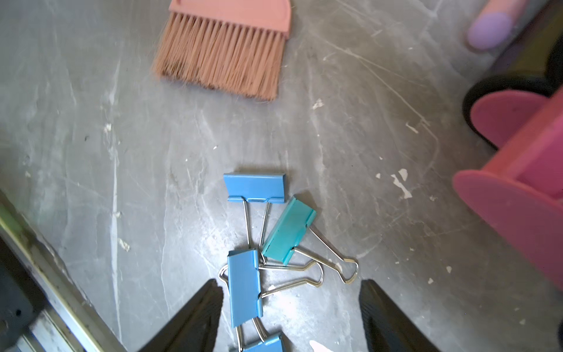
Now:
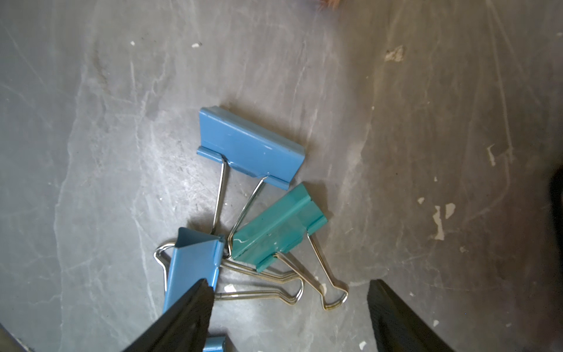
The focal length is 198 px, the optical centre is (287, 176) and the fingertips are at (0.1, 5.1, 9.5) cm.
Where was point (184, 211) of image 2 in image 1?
[230, 241]
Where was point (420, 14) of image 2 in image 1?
[322, 79]
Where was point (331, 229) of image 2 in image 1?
[325, 219]
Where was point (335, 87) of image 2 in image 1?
[292, 134]
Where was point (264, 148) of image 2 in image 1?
[262, 180]
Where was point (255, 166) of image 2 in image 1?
[261, 195]
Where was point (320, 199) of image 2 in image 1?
[309, 201]
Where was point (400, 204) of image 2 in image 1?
[365, 184]
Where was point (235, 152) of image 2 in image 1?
[248, 191]
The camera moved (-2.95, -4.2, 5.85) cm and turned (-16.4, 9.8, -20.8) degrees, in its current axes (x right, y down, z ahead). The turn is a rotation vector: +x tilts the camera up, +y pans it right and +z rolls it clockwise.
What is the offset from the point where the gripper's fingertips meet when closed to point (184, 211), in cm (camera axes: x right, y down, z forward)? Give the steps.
Same point in image 1: (230, 241)
Lens distortion: small
With the camera's turn undone = (230, 241) rotated by (16.4, -9.8, 20.8) degrees = (184, 154)
Disparity in y = 154 - 211 = -57 px
Pixels from centre = 154 - 176 = -22 px
Depth = (focal length * move down - pixels from centre * move ahead) / disparity = (198 * (-4.2) - (-22) * 5.85) / (-57) = (-831.6 - (-128.7)) / (-57) = -702.9 / (-57) = 12.3 cm
Right of the camera: about -6.4 cm
Down from the camera: about 2.0 cm
From the fingertips = (right, down, depth) - fingertips = (-6.4, 2.0, 12.3) - (0.1, 5.1, 9.5) = (-6.5, -3.1, 2.8) cm
Between the fingers? no
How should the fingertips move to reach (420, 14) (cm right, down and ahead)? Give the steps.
Same point in image 1: (322, 79)
Lens distortion: small
With the camera's turn undone = (322, 79) rotated by (16.4, -9.8, 20.8) degrees = (340, 19)
Disparity in x = 340 - 420 = -80 px
Pixels from centre = 340 - 287 = 53 px
Depth = (focal length * move right - pixels from centre * move ahead) / disparity = (198 * (-2.95) - 53 * 5.85) / (-80) = (-584.1 - 310.05) / (-80) = -894.15 / (-80) = 11.2 cm
Right of the camera: about 7.6 cm
Down from the camera: about -8.6 cm
From the fingertips = (right, down, depth) - fingertips = (7.6, -8.6, 11.2) - (0.1, 5.1, 9.5) = (7.5, -13.7, 1.7) cm
Between the fingers? no
